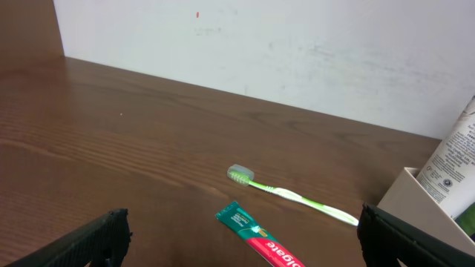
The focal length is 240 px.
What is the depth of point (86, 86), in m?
0.527
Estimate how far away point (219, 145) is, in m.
0.425
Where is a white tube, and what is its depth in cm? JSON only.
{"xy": [446, 177], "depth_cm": 24.3}
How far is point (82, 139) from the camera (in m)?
0.377
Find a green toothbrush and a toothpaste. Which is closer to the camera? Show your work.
Green toothbrush: pixel (240, 173), depth: about 35.5 cm
Toothpaste: pixel (233, 216), depth: about 29.1 cm
Compare the depths: 29.1 < 35.5
Answer: toothpaste
